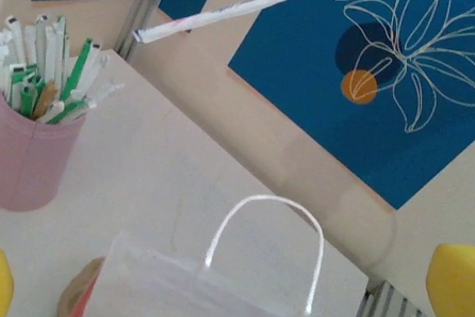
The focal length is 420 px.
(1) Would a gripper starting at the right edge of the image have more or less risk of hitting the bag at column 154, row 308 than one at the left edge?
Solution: Less
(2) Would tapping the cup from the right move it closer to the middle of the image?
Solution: No
